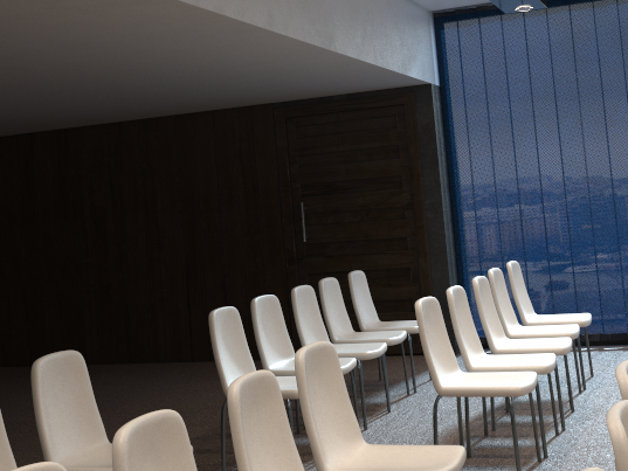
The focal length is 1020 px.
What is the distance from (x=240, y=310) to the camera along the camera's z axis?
10090 millimetres

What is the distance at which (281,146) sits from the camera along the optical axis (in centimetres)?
985

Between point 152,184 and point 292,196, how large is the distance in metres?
1.52

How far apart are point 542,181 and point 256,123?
9.07 feet

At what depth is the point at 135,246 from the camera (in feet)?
34.4

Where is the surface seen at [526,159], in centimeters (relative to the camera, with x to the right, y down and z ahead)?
(192, -69, 925)

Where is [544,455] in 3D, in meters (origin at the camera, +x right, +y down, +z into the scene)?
(1.22, 1.15, 5.60)

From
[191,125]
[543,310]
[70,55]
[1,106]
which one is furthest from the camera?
[191,125]

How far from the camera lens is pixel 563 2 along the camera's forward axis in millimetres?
9058

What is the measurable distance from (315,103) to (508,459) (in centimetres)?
488

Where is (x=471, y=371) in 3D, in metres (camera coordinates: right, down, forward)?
(0.87, 0.74, 5.75)

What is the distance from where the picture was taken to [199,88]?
8259mm

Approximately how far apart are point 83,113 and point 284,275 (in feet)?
7.99

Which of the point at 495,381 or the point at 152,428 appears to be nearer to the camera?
the point at 152,428

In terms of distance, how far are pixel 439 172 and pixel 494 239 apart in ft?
2.59

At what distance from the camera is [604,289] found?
29.8 feet

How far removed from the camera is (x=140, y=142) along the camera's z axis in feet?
34.1

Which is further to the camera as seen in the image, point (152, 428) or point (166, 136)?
point (166, 136)

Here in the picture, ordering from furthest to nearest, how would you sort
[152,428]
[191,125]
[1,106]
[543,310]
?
[191,125], [543,310], [1,106], [152,428]

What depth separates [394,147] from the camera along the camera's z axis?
9.50 metres

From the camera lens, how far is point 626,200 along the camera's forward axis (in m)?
8.97

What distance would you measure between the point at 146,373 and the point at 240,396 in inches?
265

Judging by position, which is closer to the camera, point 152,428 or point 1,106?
point 152,428
